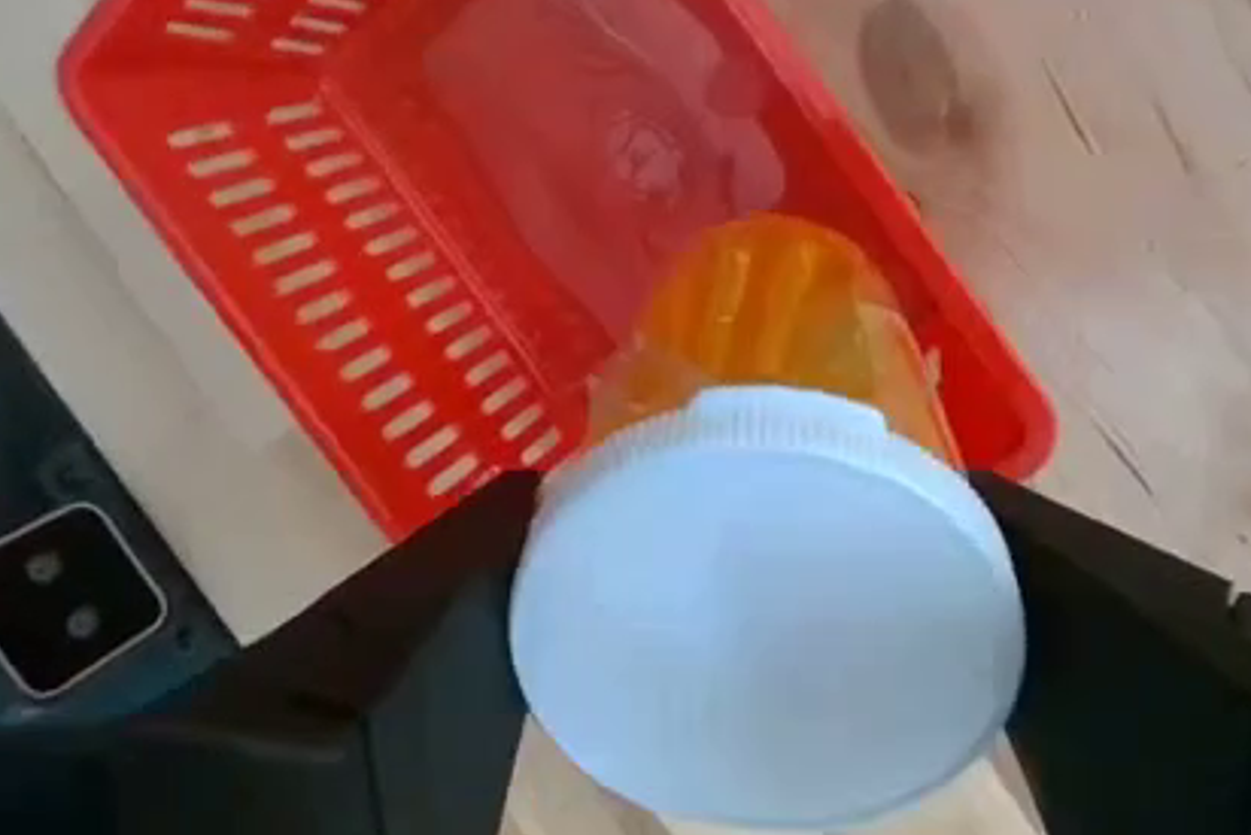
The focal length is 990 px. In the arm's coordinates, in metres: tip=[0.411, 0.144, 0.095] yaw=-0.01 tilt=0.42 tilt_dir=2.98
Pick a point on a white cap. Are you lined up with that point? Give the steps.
White cap: pixel (769, 614)
Going straight down, the gripper lands at: (764, 508)
Gap right in the picture ≈ 0.009 m
Gap up in the picture ≈ 0.002 m
Picture right, in the arm's axes = (cos(yaw), sin(yaw)) = (cos(-0.01), sin(-0.01)) = (1.000, -0.010)
Picture up, in the arm's axes = (-sin(yaw), cos(yaw)) = (0.010, 1.000)
Move = gap right · picture right + gap up · picture up = 0.009 · (1.000, -0.010) + 0.002 · (0.010, 1.000) = (0.009, 0.002) m
Target = tip + move = (0.411, 0.144) + (0.009, 0.002) = (0.420, 0.146) m
Distance to move = √(0.009² + 0.002²) = 0.009 m
Lined up (within 0.02 m)? 0.009 < 0.02, so yes
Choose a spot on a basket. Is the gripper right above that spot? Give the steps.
Basket: pixel (441, 83)
Going straight down, the gripper lands at: (764, 508)
Gap right in the picture ≈ -0.104 m
Gap up in the picture ≈ 0.040 m
Picture right, in the arm's axes = (cos(yaw), sin(yaw)) = (cos(-0.01), sin(-0.01)) = (1.000, -0.010)
Picture up, in the arm's axes = (-sin(yaw), cos(yaw)) = (0.010, 1.000)
Move = gap right · picture right + gap up · picture up = -0.104 · (1.000, -0.010) + 0.040 · (0.010, 1.000) = (-0.104, 0.041) m
Target = tip + move = (0.411, 0.144) + (-0.104, 0.041) = (0.307, 0.185) m
Distance to move = √((-0.104)² + 0.041²) = 0.112 m
Lined up (within 0.02 m)? 0.112 ≥ 0.02, so no
